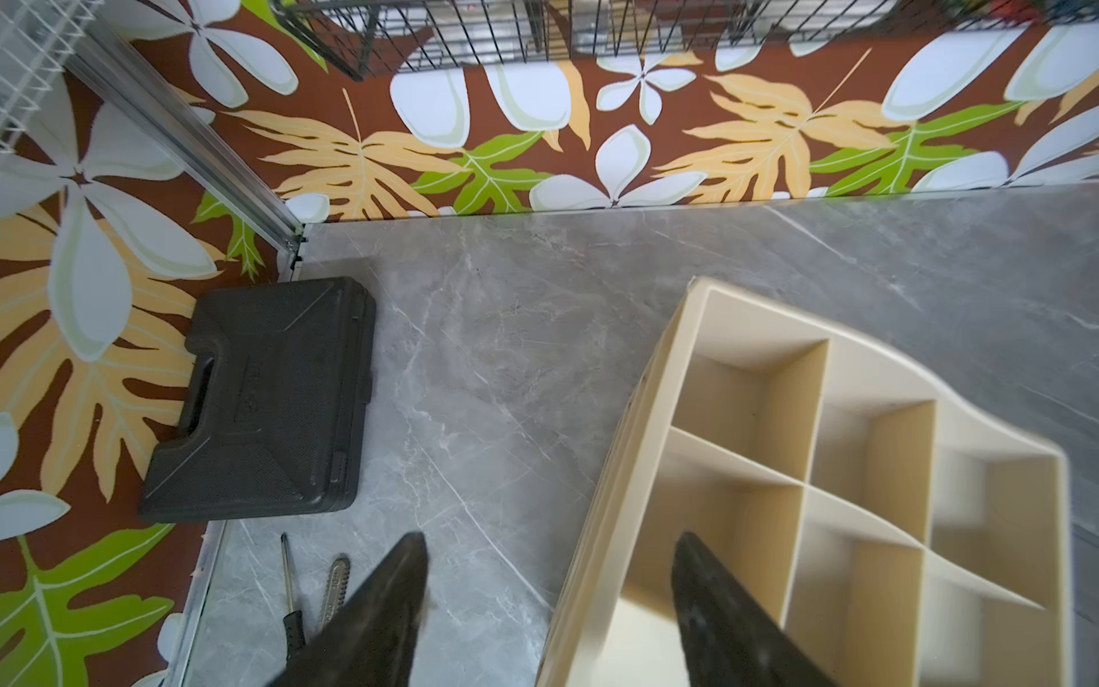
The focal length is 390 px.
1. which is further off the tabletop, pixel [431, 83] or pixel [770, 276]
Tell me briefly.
It's pixel [431, 83].
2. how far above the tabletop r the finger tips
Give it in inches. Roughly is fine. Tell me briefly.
The drop is 12 inches.
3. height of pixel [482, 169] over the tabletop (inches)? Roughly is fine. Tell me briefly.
It's 2 inches up.
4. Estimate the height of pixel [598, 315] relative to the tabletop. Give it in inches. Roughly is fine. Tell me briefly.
It's 0 inches up.
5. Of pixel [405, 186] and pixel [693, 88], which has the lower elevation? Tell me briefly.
Pixel [405, 186] is lower.
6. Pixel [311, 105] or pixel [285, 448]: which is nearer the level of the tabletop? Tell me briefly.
Pixel [285, 448] is lower.
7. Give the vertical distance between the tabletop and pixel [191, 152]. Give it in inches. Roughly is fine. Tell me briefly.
It's 5 inches up.
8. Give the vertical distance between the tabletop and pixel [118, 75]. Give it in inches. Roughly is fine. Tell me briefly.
It's 8 inches up.
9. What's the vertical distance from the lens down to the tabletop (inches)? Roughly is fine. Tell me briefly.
It's 17 inches up.
